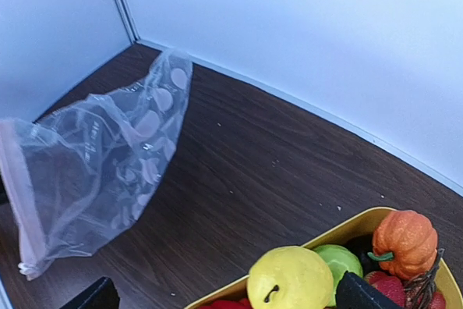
> Move the orange toy pumpkin @ (404, 238), not the camera: which way, horizontally, gets it centred in the image?
left
> Based on the image, should the gripper go left or right to approach the yellow fruit @ (291, 279)?
right
> Does pushing the gripper 200 mm ahead make its fingertips undershoot the orange toy pumpkin @ (404, 238)?
No
